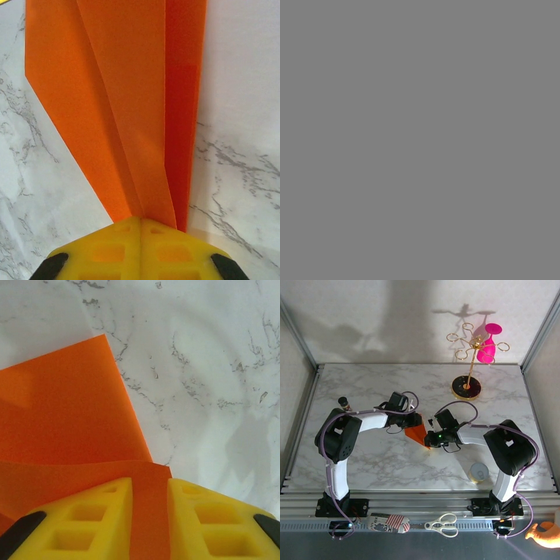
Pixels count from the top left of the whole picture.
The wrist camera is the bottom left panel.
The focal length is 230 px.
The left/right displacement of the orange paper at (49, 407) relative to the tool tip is 0.04 m left.
